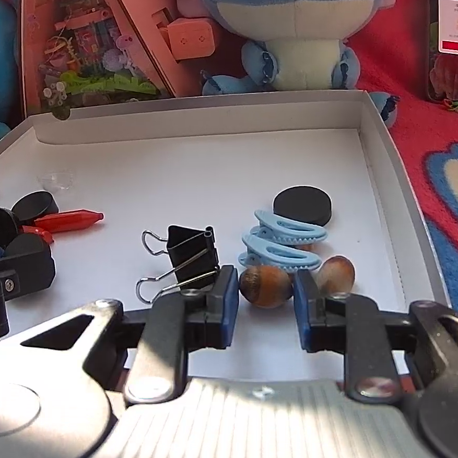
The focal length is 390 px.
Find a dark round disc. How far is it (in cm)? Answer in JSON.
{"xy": [305, 204], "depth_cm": 21.7}
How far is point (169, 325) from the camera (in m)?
0.079
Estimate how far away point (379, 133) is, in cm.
23.9
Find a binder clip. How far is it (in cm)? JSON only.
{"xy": [192, 251], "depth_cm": 16.5}
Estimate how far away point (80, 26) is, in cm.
29.7
